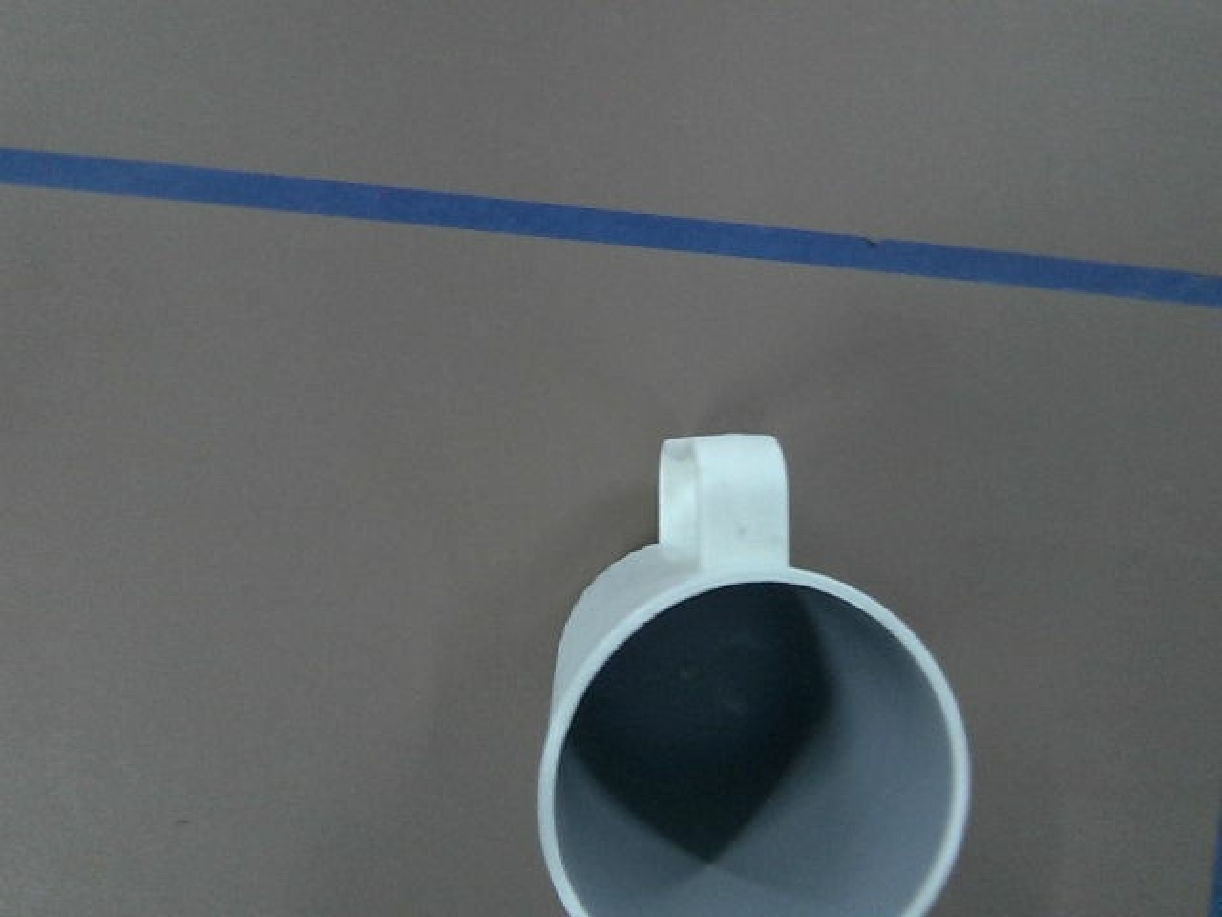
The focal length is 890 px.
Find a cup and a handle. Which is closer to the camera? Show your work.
Cup: pixel (757, 744), depth: about 25.0 cm
Handle: pixel (722, 488), depth: about 20.1 cm
Compare the depths: 20.1 < 25.0
Closer: handle
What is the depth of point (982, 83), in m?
0.266
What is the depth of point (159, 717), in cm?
25.7
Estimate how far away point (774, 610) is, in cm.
25.0
